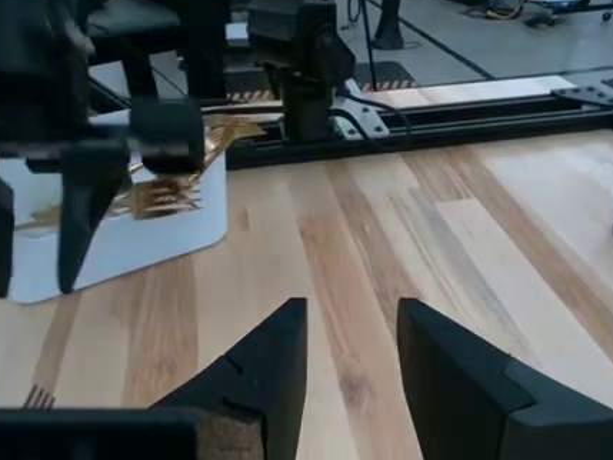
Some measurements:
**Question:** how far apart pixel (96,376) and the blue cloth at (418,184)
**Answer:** I don't see any blue cloth in this image.

